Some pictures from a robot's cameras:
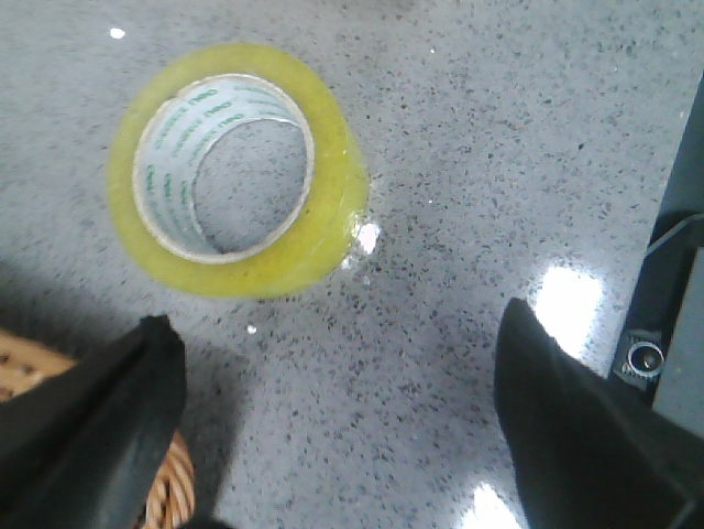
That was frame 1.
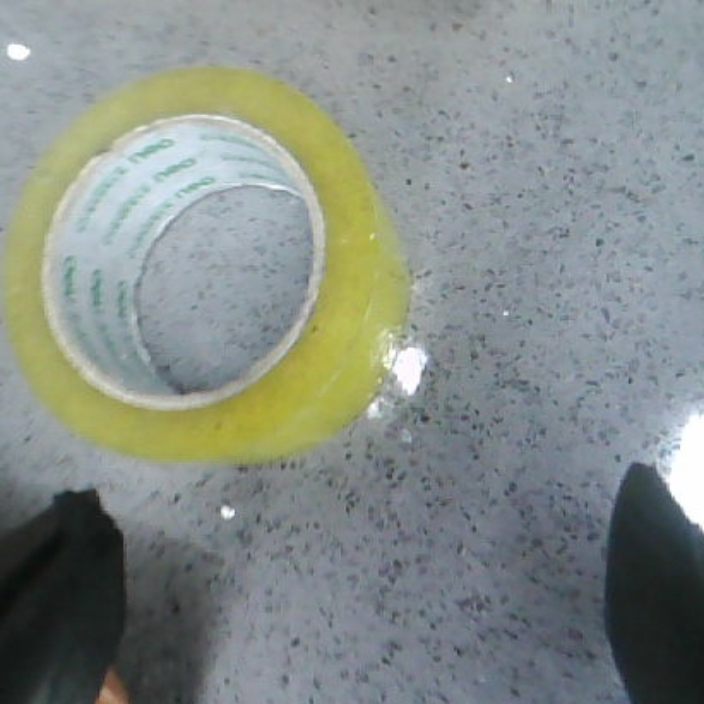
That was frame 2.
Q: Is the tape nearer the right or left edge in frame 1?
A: left
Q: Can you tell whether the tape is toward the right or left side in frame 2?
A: left
